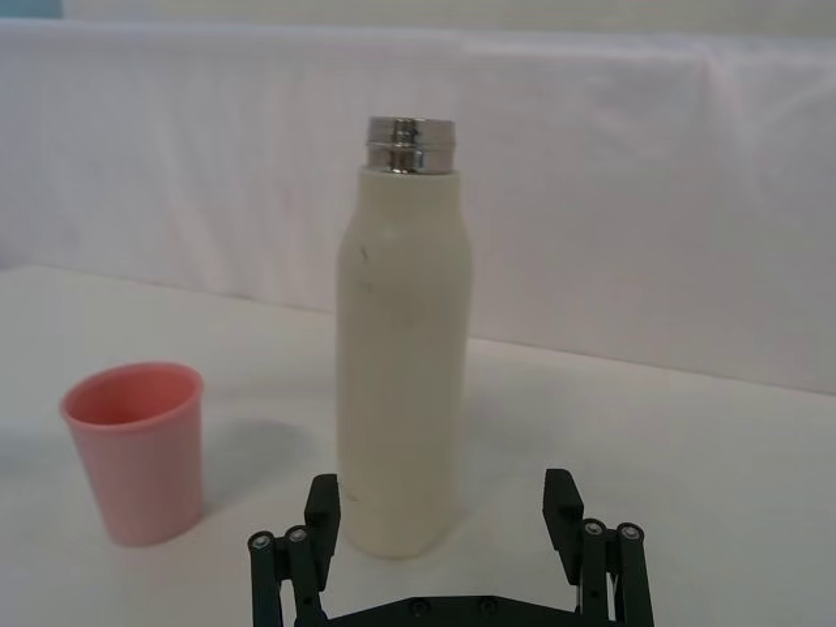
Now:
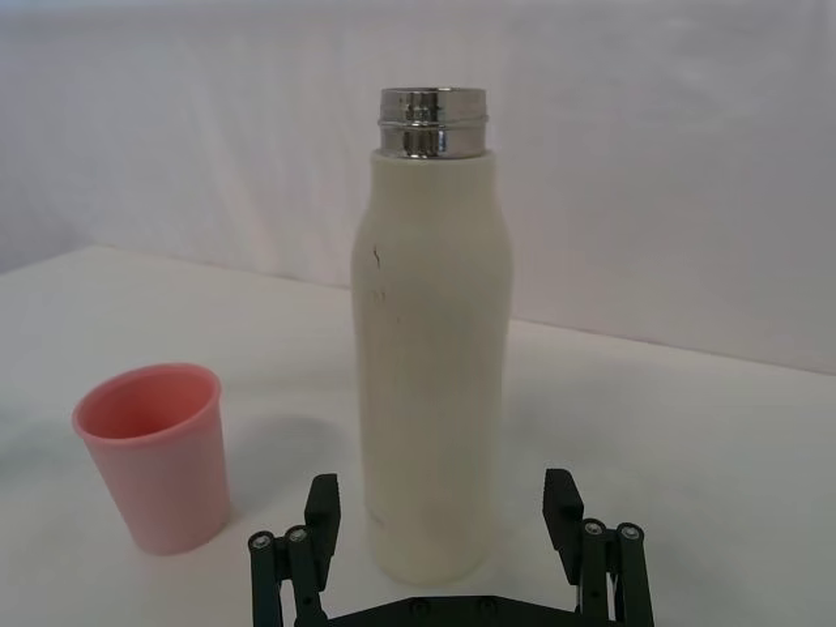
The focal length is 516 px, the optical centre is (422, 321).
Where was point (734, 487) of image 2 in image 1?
[657, 470]
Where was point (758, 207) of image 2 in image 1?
[669, 234]
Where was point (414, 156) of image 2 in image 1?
[396, 171]
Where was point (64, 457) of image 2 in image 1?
[25, 463]
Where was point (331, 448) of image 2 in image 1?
[298, 448]
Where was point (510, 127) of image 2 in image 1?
[459, 160]
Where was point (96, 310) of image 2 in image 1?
[43, 326]
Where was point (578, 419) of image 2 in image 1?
[523, 420]
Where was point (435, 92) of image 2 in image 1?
[414, 121]
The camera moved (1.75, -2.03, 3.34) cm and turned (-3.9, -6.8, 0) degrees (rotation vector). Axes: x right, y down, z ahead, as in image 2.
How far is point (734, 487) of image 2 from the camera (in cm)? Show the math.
Same point in image 1: (657, 470)
Lens distortion: small
Corrected for the turn = (657, 470) rotated by (3.9, 6.8, 0) degrees = (730, 441)
Shift in y = 441 - 487 = -46 px
Pixels from centre = 441 - 321 = 120 px
Depth = (focal length · move down - pixels from centre · move ahead) / shift = (516 · (-2.03) - 120 · 3.34) / (-46) = (-1047.48 - 400.8) / (-46) = -1448.28 / (-46) = 31.5 cm
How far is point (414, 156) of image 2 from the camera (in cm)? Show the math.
Same point in image 1: (396, 171)
Lens distortion: small
Corrected for the turn = (396, 171) rotated by (3.9, 6.8, 0) degrees = (457, 132)
Shift in x = 457 - 414 = 43 px
Pixels from centre = 457 - 422 = 35 px
Depth = (focal length · move right - pixels from centre · move ahead) / shift = (516 · 1.75 - 35 · 3.34) / 43 = (903 - 116.9) / 43 = 786.1 / 43 = 18.3 cm
